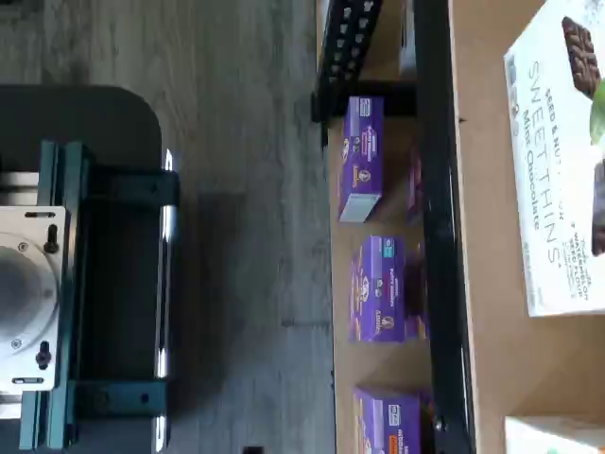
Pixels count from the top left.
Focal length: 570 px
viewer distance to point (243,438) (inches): 38.5
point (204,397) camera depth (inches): 38.9
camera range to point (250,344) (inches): 39.6
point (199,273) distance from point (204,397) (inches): 8.4
